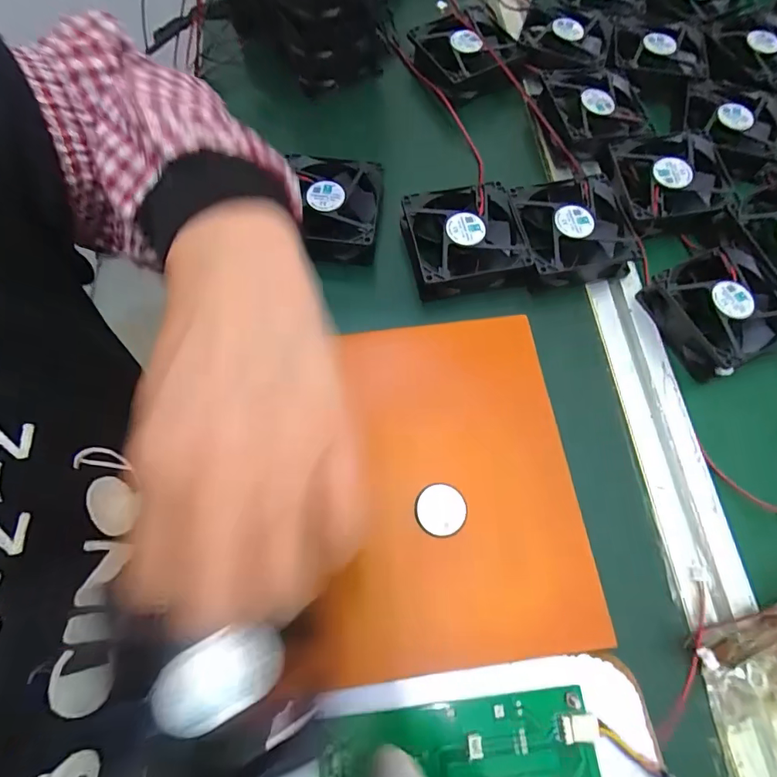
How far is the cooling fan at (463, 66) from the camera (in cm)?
41.5
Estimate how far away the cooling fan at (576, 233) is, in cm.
34.9
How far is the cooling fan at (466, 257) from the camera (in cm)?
34.5
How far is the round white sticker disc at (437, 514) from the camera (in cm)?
26.5
